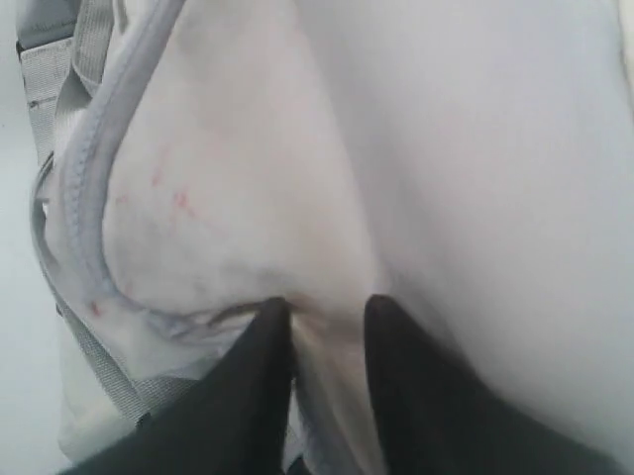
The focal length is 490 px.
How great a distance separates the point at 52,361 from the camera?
26.9 cm

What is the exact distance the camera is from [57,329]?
0.270 meters

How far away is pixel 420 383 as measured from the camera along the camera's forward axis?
78 millimetres

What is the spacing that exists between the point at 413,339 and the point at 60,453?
0.252 meters

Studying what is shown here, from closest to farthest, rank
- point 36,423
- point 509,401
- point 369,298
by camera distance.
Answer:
point 509,401, point 369,298, point 36,423

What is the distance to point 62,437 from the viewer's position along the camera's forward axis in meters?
0.262

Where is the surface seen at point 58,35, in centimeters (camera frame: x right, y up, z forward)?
(-15.1, 10.6, 29.0)

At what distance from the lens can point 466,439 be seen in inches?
2.44

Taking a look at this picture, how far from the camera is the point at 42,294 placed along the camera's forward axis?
0.274 m

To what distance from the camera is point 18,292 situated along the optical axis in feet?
0.905

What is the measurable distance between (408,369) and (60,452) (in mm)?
255

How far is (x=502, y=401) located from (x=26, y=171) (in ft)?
0.940

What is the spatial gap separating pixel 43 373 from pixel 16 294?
47mm

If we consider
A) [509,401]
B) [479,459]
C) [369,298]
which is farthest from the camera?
[369,298]

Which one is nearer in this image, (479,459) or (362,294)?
(479,459)

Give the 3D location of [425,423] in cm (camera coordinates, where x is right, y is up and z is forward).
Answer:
(1.5, -2.8, 6.7)

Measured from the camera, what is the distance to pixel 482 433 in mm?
63

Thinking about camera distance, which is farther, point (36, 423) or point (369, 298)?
point (36, 423)

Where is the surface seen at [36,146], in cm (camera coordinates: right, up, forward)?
(-16.1, 4.0, 28.4)

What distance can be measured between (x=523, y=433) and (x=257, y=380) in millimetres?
41

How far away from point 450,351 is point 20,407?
0.268m

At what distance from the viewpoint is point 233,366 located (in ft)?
0.282

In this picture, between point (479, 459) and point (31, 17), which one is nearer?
point (479, 459)
